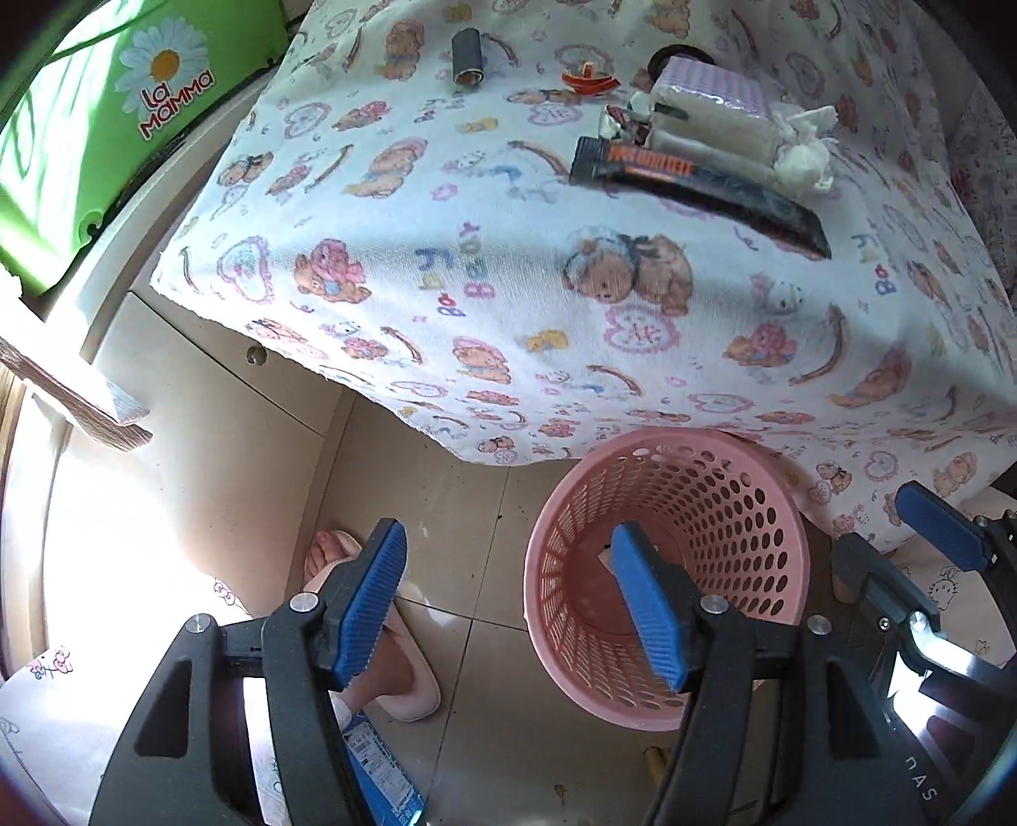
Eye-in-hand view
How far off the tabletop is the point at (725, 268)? It's 0.0 centimeters up.
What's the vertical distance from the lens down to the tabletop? It's 7.8 centimeters up.
